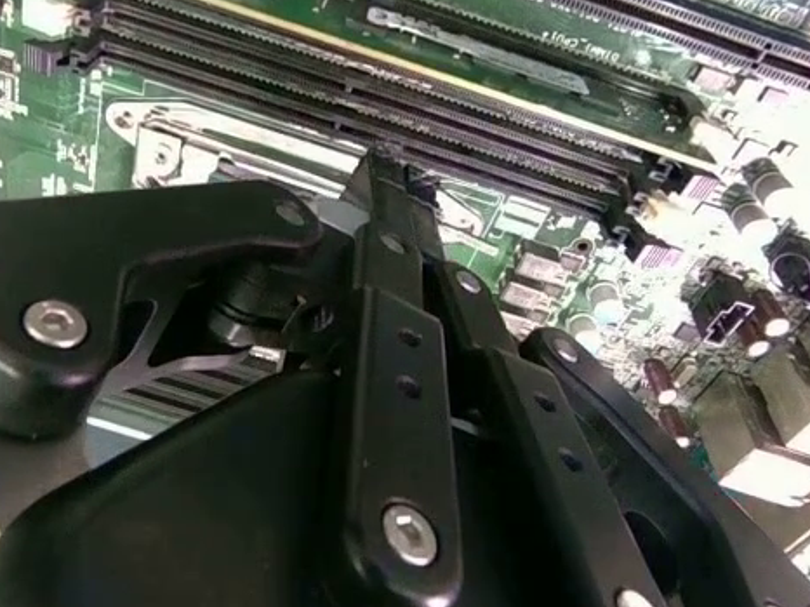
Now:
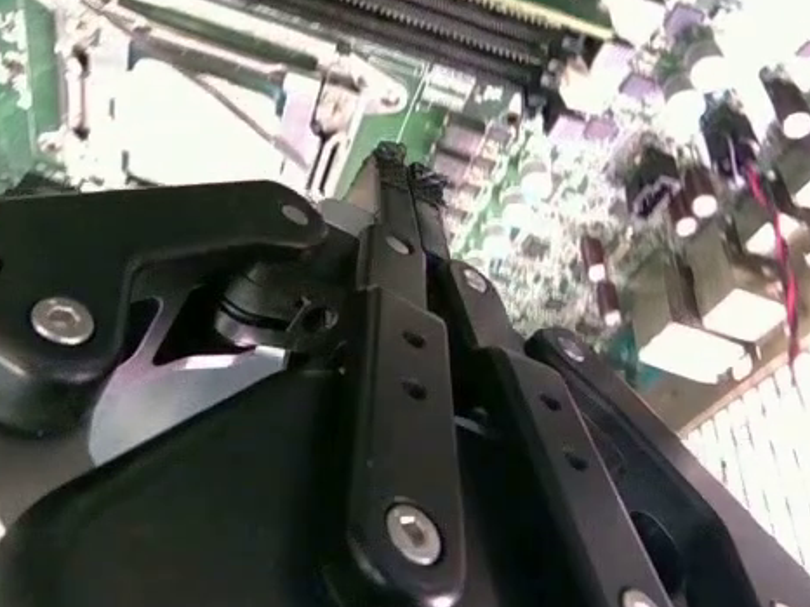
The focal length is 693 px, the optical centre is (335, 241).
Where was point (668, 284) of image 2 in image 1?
[739, 406]
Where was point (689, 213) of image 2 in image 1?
[761, 335]
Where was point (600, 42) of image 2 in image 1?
[689, 172]
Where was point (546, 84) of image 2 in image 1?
[630, 213]
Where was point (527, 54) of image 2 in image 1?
[605, 184]
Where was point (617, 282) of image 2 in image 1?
[681, 405]
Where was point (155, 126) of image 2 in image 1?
hidden
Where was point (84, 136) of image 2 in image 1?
hidden
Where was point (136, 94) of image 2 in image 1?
hidden
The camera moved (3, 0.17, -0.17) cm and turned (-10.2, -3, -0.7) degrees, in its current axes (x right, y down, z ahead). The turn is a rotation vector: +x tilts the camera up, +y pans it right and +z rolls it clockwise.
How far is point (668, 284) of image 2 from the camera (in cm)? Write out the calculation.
Same point in image 1: (739, 406)
Lens distortion: small
With the camera's turn undone = (739, 406) rotated by (10.2, 3, 0.7) degrees = (776, 288)
Disparity in x = 776 - 668 = 108 px
Pixels from centre = 776 - 335 = 441 px
Depth = (focal length * move right - pixels from centre * move ahead) / disparity = (693 * 3 - 441 * (-0.17)) / 108 = (2079 - (-74.97)) / 108 = 2153.97 / 108 = 19.9 cm
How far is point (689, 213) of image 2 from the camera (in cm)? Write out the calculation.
Same point in image 1: (761, 335)
Lens distortion: small
With the camera's turn undone = (761, 335) rotated by (10.2, 3, 0.7) degrees = (808, 218)
Disparity in x = 808 - 689 = 119 px
Pixels from centre = 808 - 335 = 473 px
Depth = (focal length * move right - pixels from centre * move ahead) / disparity = (693 * 3 - 473 * (-0.17)) / 119 = (2079 - (-80.41)) / 119 = 2159.41 / 119 = 18.1 cm
